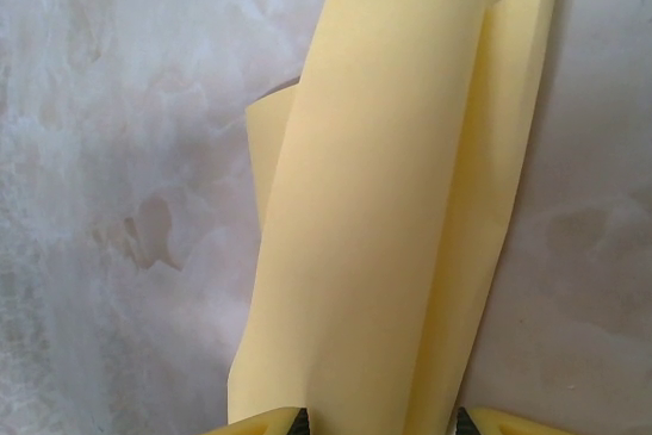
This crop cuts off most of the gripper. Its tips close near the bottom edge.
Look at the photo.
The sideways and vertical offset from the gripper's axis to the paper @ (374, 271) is 0.2 cm to the left and 2.9 cm up.
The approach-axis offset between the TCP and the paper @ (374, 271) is 1.4 cm.
